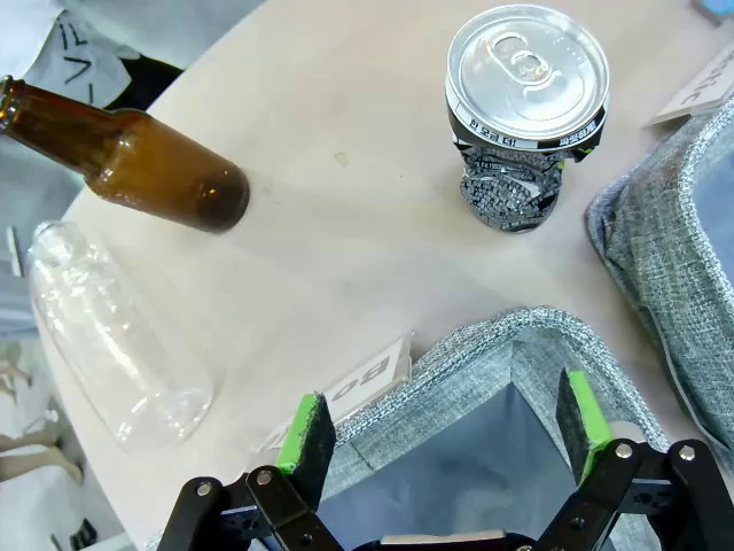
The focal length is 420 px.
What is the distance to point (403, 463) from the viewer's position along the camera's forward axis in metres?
0.23

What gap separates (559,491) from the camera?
0.20m

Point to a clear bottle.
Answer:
(109, 333)

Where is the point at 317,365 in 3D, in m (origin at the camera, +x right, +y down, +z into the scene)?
(-0.032, 0.054, 0.262)

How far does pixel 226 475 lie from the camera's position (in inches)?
10.79

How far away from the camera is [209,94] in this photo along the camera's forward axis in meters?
0.31

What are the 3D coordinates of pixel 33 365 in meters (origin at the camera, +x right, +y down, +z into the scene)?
(-1.566, 0.394, 1.479)

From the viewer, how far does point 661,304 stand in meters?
0.15

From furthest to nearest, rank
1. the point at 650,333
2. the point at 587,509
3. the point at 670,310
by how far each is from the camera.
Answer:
the point at 650,333, the point at 670,310, the point at 587,509

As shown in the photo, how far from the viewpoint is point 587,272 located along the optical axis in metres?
0.22

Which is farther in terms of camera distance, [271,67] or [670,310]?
[271,67]

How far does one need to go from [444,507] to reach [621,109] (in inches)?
10.88

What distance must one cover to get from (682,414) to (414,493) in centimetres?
17.5

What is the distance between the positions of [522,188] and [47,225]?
373 millimetres

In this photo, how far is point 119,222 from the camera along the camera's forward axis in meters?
0.33

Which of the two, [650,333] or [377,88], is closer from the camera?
[650,333]

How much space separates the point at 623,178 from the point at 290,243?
0.22 metres

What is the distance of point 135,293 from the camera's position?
0.32 metres
